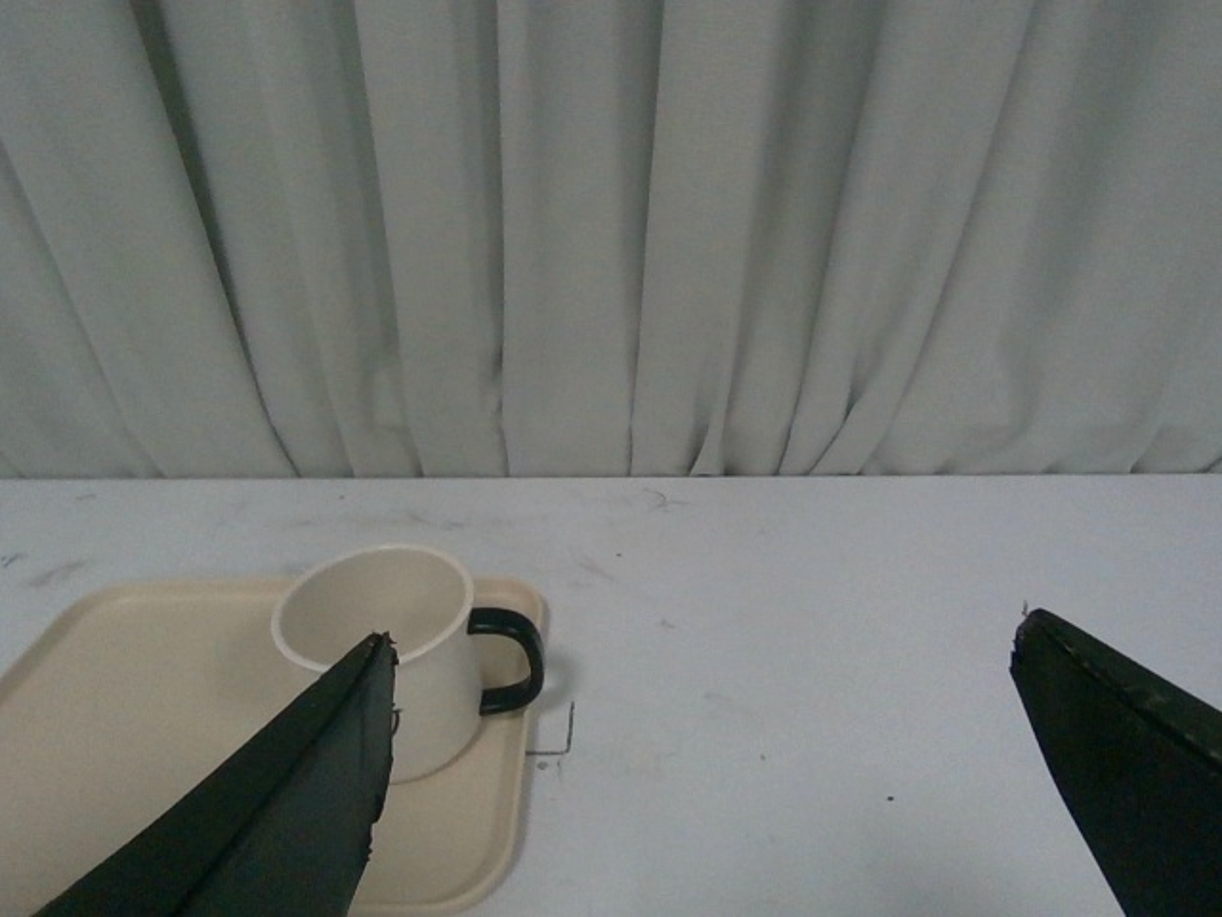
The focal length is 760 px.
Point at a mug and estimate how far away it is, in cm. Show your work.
Position in the image: (409, 593)
Opposite edges: (339, 558), (478, 721)
Apparent size = sqrt((478 - 339)^2 + (721 - 558)^2) = 214 px
Actual size ≈ 11.0 cm
Depth = focal length * actual size / apparent size = 760 * 11.0 / 214 = 39.1 cm
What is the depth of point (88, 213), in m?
0.487
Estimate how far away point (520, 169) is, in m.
0.468
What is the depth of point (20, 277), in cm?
52.2
